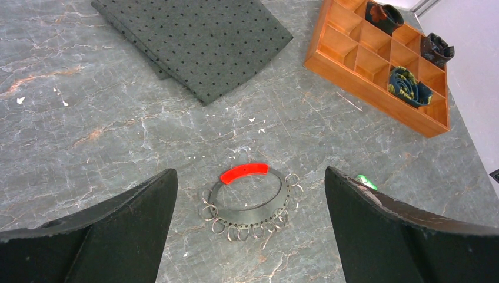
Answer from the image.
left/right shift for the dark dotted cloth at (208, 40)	Left: 72 mm
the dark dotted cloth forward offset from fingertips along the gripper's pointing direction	324 mm
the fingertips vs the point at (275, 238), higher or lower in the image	Higher
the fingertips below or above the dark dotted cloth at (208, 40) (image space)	Below
